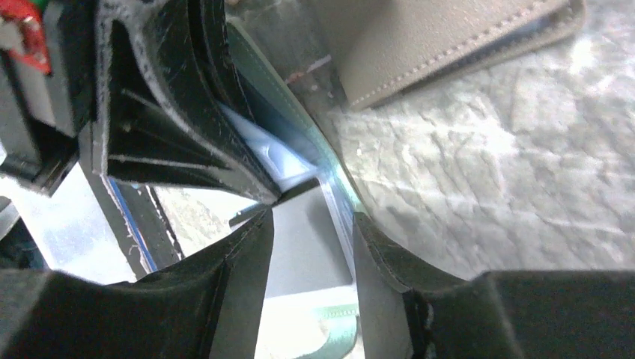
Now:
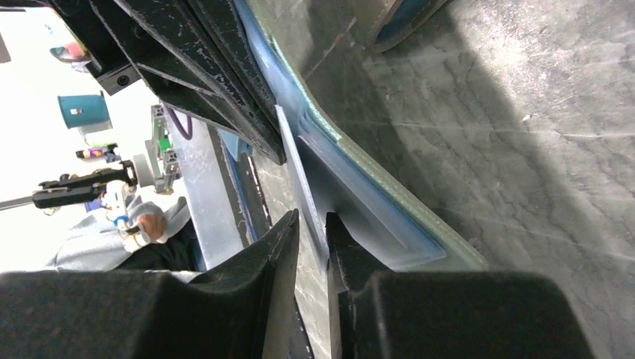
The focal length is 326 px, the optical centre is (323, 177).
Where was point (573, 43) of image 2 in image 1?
[561, 149]
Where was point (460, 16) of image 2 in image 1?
[455, 97]
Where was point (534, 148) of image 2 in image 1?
[514, 224]
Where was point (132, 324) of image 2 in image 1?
on the gripper
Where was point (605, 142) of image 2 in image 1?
[576, 230]
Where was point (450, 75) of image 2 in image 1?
[437, 147]
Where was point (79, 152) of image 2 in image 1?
out of view
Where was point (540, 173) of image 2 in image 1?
[517, 244]
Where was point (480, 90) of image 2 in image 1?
[468, 167]
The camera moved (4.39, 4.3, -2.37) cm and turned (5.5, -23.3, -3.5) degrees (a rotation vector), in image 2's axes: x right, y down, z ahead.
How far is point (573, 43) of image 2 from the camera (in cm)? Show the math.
Match in image 1: (561, 149)
Lens distortion: small
With the camera's turn undone = (561, 149) rotated by (-5.5, 23.3, 3.5) degrees = (875, 202)
Parallax in x = 875 - 573 = 302 px
Pixels from centre = 875 - 323 = 552 px
Depth = (focal length · move right - pixels from centre · move ahead) / parallax = (326 · 4.39 - 552 · (-2.37)) / 302 = (1431.14 - (-1308.24)) / 302 = 2739.38 / 302 = 9.1 cm
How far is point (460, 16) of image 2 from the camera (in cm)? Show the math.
Match in image 1: (455, 97)
Lens distortion: small
With the camera's turn undone = (455, 97) rotated by (-5.5, 23.3, 3.5) degrees = (653, 125)
Parallax in x = 653 - 460 = 193 px
Pixels from centre = 653 - 323 = 330 px
Depth = (focal length · move right - pixels from centre · move ahead) / parallax = (326 · 4.39 - 330 · (-2.37)) / 193 = (1431.14 - (-782.1)) / 193 = 2213.24 / 193 = 11.5 cm
